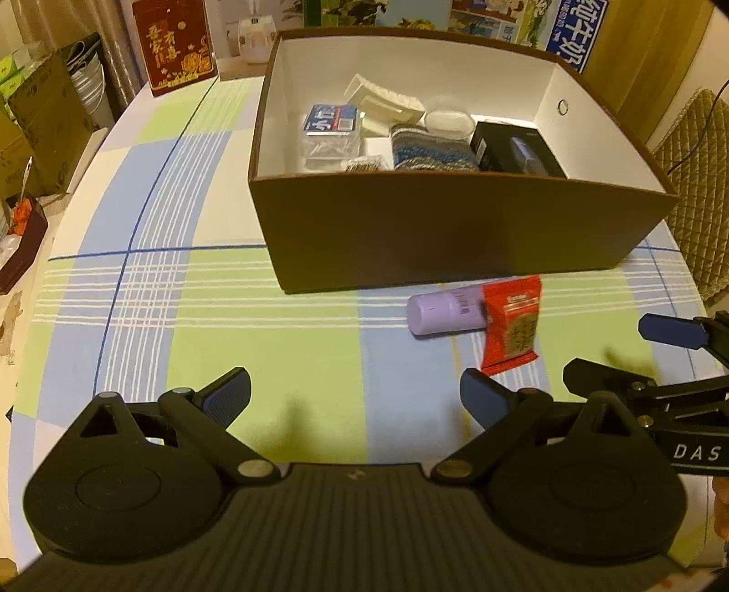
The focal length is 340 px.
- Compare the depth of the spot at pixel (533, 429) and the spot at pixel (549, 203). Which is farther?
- The spot at pixel (549, 203).
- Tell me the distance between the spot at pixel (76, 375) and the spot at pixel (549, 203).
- 0.384 m.
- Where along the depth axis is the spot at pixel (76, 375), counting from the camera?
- 0.211 m.
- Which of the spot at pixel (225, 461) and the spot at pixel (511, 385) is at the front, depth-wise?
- The spot at pixel (225, 461).
